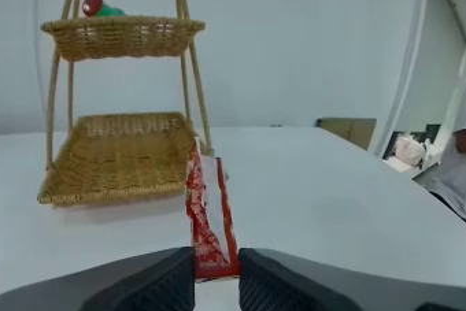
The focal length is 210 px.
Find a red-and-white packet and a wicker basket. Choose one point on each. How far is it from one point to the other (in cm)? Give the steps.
Red-and-white packet: at (207, 207), depth ≈ 12.1 cm
Wicker basket: at (113, 156), depth ≈ 32.6 cm
Offset in the image plane ≈ 16.8 cm
Depth offset = 32.6 − 12.1 = 20.5 cm
Total distance = √(offset in the image plane² + depth offset²) = √(16.8² + 20.5²) = 26.5 cm
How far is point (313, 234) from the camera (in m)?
0.25
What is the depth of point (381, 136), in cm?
128.4
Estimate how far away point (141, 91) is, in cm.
56.7
